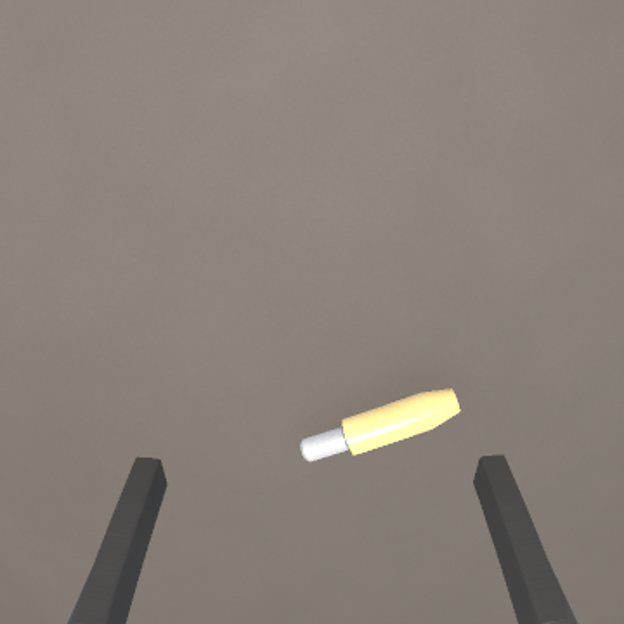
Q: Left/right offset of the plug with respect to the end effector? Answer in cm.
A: Close to 1.4 cm right.
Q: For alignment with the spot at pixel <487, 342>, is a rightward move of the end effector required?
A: yes
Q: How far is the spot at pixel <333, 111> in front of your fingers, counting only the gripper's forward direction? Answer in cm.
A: It's 1.7 cm.
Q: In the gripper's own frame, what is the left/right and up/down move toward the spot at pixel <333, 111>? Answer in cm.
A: That's 0.3 cm right and 7.2 cm up.
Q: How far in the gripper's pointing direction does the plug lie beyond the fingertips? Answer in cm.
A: Approx. 0.6 cm.
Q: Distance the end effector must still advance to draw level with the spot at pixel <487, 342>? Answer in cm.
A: 1.5 cm along the approach axis.
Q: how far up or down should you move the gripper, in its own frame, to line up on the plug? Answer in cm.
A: You need 0.9 cm up.
